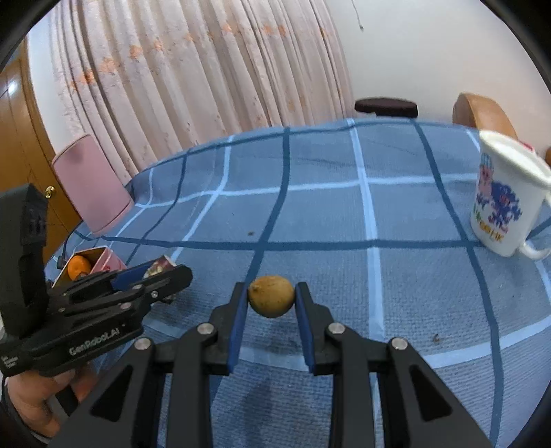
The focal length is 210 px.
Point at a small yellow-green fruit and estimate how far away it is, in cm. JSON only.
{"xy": [270, 294], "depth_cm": 10.9}
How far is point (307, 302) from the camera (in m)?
0.096
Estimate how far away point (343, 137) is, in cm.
26.5
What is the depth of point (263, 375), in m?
0.116
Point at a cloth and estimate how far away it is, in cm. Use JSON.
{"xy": [360, 210], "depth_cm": 20.4}
